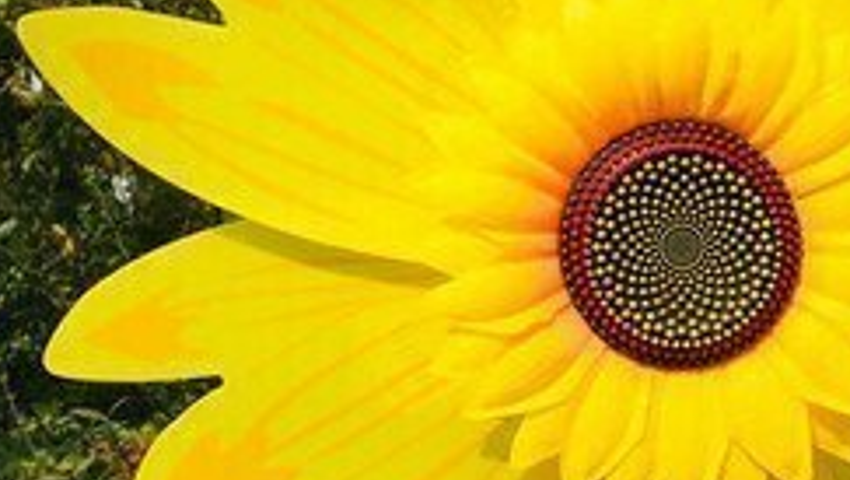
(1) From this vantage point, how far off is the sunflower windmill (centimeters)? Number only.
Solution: 69.4
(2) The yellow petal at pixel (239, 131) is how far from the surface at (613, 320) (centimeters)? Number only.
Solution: 12.6
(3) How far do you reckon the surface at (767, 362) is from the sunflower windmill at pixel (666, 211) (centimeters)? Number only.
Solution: 5.2
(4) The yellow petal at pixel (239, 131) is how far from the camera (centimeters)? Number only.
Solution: 71.3
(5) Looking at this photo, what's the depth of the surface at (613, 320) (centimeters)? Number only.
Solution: 69.6
